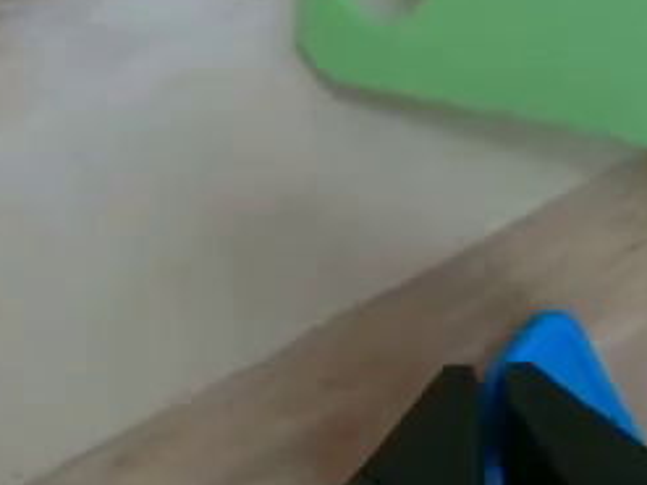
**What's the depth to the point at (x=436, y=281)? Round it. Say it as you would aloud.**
Five inches

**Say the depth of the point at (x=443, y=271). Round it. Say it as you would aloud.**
Five inches

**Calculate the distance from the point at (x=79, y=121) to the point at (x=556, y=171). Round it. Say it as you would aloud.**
Three inches

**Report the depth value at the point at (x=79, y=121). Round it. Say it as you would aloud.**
Four inches

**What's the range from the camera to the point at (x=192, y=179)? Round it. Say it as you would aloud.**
Four inches

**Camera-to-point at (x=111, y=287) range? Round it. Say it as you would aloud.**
Four inches

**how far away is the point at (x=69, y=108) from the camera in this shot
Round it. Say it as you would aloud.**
Four inches

